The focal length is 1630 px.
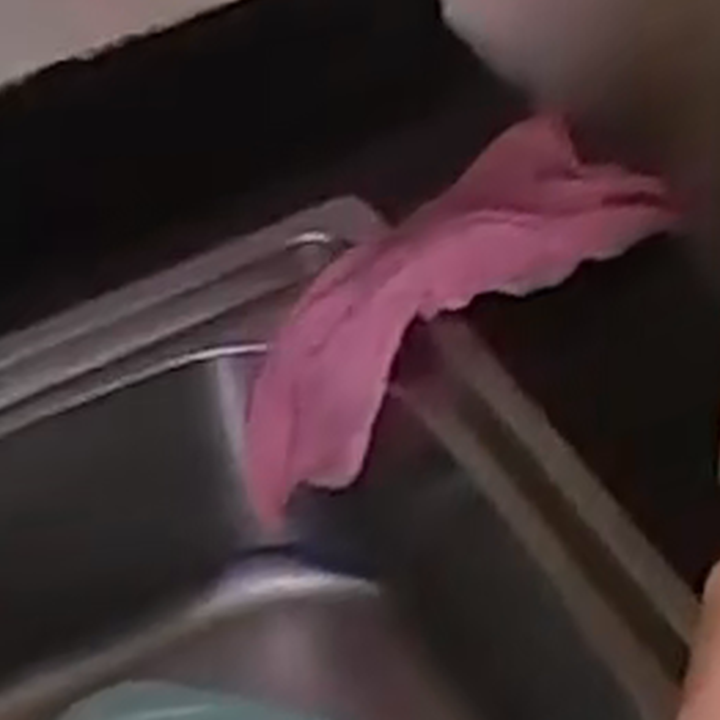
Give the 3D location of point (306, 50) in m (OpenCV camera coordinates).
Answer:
(-0.025, -0.144, 0.779)

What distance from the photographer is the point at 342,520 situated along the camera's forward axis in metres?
0.759

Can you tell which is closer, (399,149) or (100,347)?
(100,347)

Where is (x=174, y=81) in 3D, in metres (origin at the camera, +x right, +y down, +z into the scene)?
(-0.082, -0.122, 0.735)

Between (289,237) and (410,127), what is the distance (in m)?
0.168

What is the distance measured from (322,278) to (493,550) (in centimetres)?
16.0

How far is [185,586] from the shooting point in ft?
2.504

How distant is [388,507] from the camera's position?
759 mm

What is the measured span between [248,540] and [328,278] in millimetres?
149

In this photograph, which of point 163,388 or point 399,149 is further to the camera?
point 399,149

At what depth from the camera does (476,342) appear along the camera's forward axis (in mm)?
671

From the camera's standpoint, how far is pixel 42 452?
0.686m

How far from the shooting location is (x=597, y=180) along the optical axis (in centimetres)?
67.7

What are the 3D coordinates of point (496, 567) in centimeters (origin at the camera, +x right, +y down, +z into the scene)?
(6.3, 9.6, 75.2)

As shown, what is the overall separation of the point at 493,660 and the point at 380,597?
60 millimetres

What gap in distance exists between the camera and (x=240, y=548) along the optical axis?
2.522 feet

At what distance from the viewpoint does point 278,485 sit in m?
0.742

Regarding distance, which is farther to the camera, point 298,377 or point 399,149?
point 399,149

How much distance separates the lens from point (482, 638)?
0.743 meters

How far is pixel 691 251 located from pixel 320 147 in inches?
8.66

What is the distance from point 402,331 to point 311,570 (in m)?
0.155
